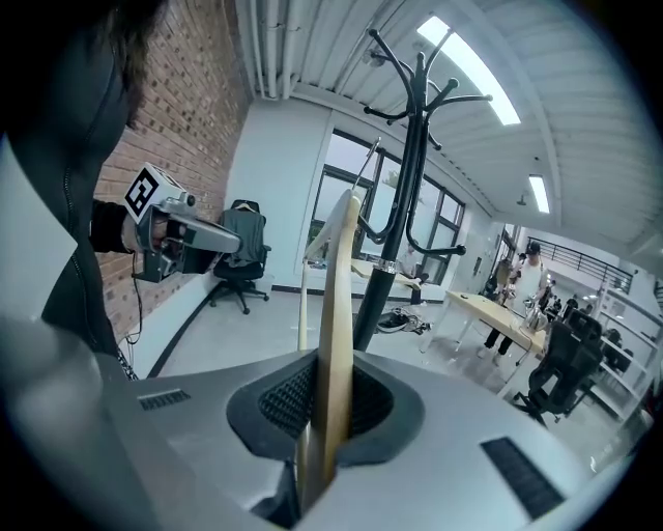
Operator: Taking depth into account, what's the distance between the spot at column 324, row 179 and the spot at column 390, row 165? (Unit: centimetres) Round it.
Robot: It comes to 120 cm.
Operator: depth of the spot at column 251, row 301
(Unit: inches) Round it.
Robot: Depth: 69 in.
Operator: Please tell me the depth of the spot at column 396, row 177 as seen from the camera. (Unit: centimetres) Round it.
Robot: 236 cm from the camera.
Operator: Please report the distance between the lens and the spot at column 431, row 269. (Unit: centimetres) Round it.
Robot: It's about 339 cm away.
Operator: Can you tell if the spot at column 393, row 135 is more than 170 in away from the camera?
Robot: no
